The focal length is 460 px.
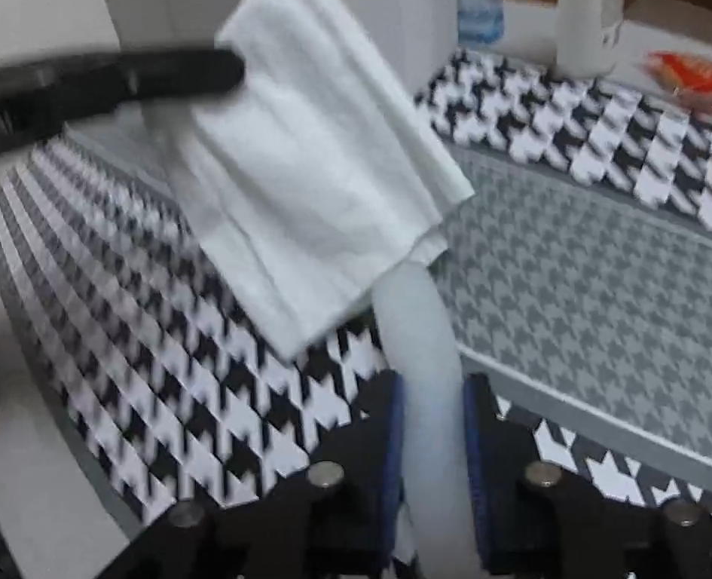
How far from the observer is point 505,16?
36.7 cm

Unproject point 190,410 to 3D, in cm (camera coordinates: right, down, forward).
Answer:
(-6.6, 4.7, 17.0)

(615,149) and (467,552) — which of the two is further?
(615,149)

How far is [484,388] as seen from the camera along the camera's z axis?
10.8cm

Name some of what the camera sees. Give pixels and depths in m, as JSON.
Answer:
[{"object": "houndstooth table cover", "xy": [695, 282], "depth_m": 0.153}, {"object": "white cloth", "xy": [311, 161], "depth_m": 0.151}, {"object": "red packet", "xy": [703, 81], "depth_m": 0.212}]

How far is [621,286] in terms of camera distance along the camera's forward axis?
0.16 meters

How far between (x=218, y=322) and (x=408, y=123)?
11.5 centimetres

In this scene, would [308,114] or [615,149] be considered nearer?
[308,114]

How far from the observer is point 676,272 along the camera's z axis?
15.9 cm

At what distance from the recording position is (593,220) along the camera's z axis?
187 mm

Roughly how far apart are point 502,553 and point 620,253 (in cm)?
15.2

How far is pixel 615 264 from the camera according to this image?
0.555ft

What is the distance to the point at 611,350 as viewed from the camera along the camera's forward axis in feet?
0.48

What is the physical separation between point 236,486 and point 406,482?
0.219 feet

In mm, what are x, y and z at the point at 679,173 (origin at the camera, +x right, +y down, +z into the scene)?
(169, -61, 194)

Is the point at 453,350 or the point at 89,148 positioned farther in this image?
the point at 89,148

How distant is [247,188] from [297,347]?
2.35 inches

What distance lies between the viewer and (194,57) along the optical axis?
0.432 feet
